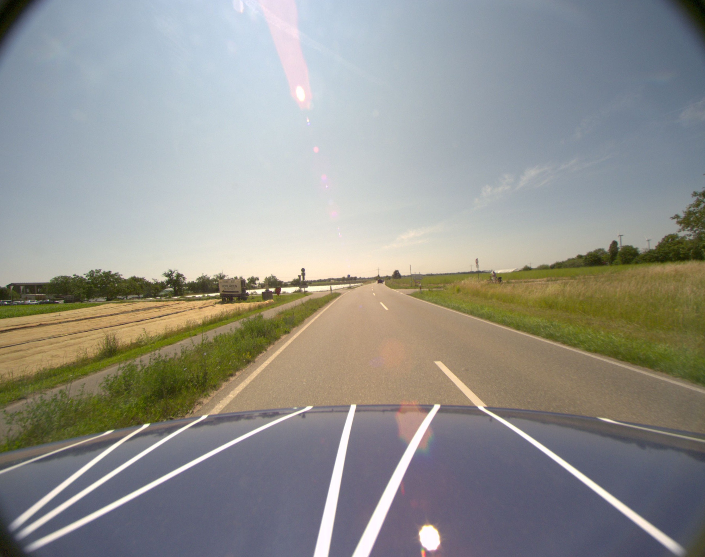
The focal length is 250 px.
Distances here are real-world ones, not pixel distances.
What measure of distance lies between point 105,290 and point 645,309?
91884mm

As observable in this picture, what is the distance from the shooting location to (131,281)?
69.2 m

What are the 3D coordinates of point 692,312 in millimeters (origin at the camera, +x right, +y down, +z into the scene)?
(10512, 955, 7691)

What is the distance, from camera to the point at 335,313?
12291 millimetres

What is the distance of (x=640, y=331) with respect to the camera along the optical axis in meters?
6.97

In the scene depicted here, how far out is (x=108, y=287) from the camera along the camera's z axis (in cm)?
6270

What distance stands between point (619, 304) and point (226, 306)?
30.4 m

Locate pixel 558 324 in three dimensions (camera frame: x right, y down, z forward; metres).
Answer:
(6.81, 1.44, 8.23)

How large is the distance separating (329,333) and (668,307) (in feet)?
36.7

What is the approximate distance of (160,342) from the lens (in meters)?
9.91

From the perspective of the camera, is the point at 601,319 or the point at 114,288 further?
the point at 114,288

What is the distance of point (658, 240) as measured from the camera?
77.1m

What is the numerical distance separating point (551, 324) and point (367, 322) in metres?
6.25

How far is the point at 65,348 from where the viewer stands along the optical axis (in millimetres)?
11806

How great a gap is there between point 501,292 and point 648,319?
25.2 ft

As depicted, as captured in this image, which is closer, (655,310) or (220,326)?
(655,310)

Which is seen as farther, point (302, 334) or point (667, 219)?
point (667, 219)

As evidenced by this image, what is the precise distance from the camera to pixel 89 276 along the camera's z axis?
63218 millimetres

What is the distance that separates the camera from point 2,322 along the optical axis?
2963 centimetres

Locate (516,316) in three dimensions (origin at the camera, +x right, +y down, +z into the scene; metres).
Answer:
(6.30, 1.37, 9.57)

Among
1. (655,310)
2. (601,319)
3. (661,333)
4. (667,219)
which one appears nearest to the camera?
(661,333)

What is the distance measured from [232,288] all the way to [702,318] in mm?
36509

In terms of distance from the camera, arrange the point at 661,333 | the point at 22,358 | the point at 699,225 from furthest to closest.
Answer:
1. the point at 699,225
2. the point at 22,358
3. the point at 661,333
